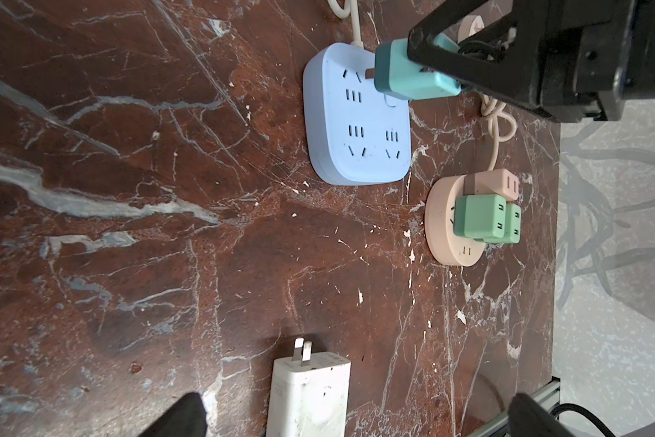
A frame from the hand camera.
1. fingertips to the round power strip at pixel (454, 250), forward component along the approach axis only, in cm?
24.0 cm forward.
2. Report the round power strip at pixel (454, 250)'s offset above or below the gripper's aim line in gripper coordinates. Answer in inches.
It's 3.2 in down in the gripper's frame.
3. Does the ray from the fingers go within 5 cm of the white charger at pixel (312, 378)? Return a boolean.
false
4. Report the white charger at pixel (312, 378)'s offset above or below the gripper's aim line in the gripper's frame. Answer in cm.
Move 9.2 cm down.
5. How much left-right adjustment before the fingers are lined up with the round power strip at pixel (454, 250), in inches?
Close to 4.2 in right.
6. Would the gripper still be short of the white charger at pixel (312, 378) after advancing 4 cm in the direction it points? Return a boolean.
true
